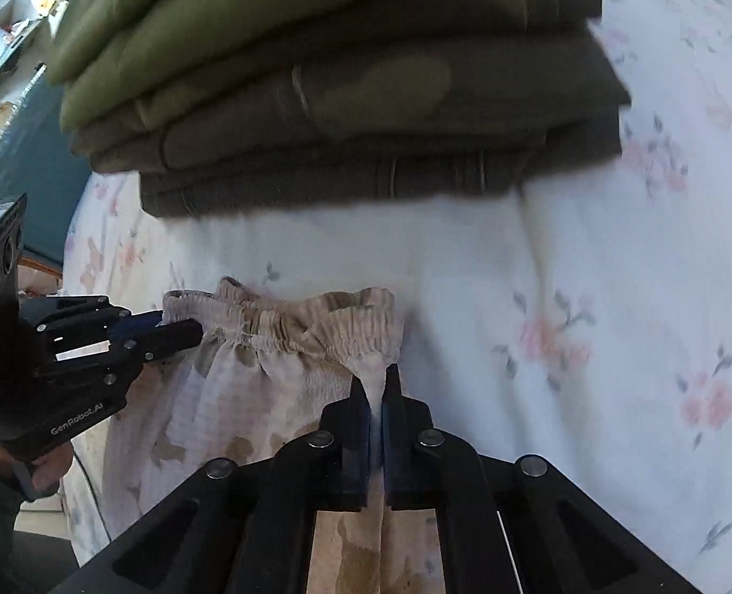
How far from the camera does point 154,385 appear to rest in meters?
0.155

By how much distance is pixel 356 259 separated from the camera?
6.07 inches

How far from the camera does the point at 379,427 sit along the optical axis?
3.74 inches

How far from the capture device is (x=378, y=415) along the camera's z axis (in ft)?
0.320

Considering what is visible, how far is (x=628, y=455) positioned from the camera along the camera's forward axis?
88 mm

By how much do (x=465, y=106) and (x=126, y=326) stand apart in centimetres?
19.3

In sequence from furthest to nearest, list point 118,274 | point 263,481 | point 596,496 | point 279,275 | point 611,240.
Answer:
point 118,274
point 279,275
point 611,240
point 596,496
point 263,481

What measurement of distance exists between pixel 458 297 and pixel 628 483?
0.113 m

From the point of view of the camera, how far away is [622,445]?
0.298ft

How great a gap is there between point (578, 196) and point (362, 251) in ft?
0.344

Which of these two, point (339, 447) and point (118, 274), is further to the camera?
point (118, 274)

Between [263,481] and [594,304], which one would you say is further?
[594,304]

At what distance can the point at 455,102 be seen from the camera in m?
0.097

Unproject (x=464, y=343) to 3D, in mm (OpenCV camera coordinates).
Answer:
(40, 19, 128)

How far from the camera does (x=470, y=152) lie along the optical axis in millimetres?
127

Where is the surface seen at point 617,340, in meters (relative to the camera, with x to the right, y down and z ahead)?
(0.100, 0.018, 0.102)

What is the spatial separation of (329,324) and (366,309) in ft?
0.050

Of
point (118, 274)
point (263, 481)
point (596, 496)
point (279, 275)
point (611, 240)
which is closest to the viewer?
point (263, 481)

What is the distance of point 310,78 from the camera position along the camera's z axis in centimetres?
10.0

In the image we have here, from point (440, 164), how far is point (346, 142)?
0.140 ft

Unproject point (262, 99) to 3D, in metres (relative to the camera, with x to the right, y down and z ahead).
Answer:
(-0.043, -0.080, 0.111)

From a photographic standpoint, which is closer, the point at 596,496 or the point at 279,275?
the point at 596,496

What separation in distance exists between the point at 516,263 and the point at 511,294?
1.4cm
